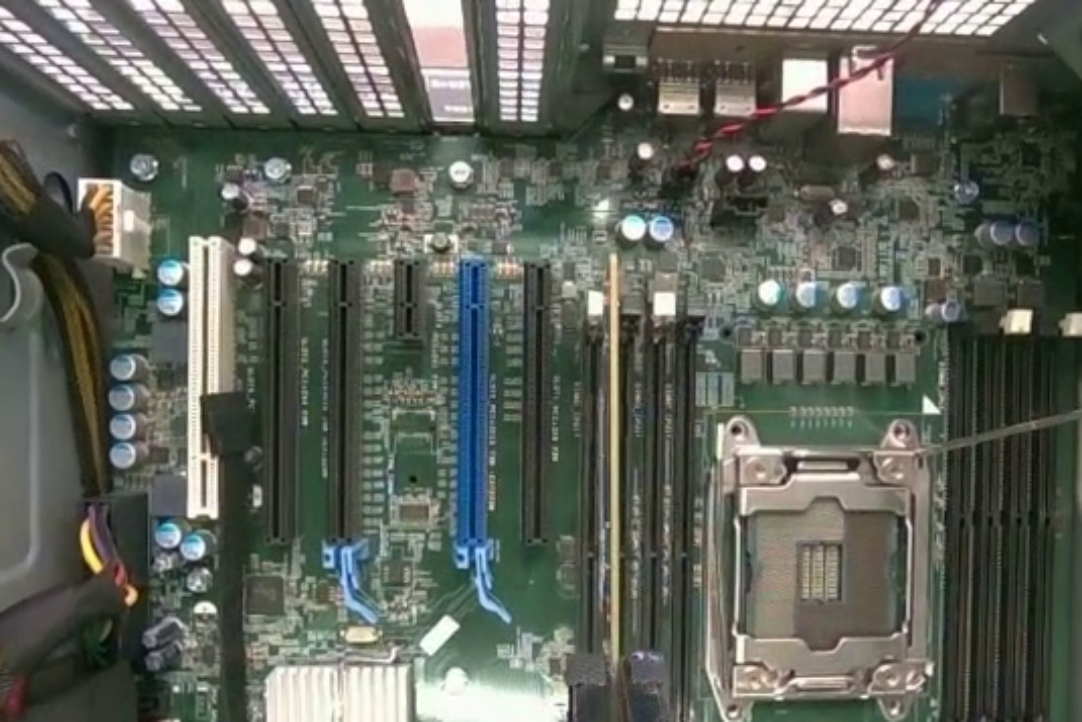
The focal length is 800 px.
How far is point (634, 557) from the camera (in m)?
0.261
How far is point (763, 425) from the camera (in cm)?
26.5
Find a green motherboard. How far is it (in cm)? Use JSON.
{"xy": [356, 233], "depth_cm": 25.6}
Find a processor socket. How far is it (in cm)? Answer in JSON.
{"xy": [816, 530], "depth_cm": 26.4}
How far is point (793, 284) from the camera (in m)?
0.265
